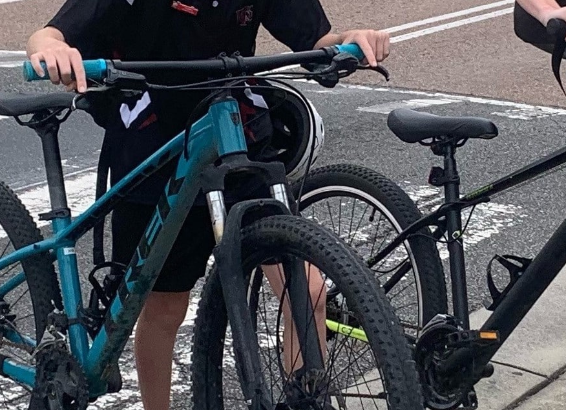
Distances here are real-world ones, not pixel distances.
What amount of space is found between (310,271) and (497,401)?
138cm

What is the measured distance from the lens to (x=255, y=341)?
3.32 metres

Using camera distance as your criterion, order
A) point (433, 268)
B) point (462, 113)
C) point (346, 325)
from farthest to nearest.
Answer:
point (462, 113) → point (433, 268) → point (346, 325)

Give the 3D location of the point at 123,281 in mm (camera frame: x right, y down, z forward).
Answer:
(-363, 174, 3640)

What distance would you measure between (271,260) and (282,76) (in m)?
0.40

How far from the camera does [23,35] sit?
35.5ft

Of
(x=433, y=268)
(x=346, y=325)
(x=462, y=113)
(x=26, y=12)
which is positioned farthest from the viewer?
(x=26, y=12)

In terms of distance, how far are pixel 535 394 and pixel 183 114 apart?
147 cm

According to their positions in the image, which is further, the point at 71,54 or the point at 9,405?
the point at 9,405

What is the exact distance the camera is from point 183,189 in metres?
3.40

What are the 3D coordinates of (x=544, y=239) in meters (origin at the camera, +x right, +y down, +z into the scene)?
(1.02, 0.13, 6.38)

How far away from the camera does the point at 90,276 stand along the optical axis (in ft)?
12.3

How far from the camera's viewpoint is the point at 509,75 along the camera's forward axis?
9.58m

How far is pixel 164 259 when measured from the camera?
3.48 metres

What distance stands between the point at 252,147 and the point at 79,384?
2.18 feet

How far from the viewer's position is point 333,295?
323 cm

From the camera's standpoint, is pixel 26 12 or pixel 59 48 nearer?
pixel 59 48

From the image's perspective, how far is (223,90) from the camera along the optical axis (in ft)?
10.9

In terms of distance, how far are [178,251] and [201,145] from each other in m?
0.36

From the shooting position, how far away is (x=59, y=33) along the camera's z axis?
350cm

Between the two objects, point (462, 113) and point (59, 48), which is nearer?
point (59, 48)

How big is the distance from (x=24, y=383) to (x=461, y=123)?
1.18m

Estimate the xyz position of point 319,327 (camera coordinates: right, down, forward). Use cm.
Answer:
(7, 25, 327)
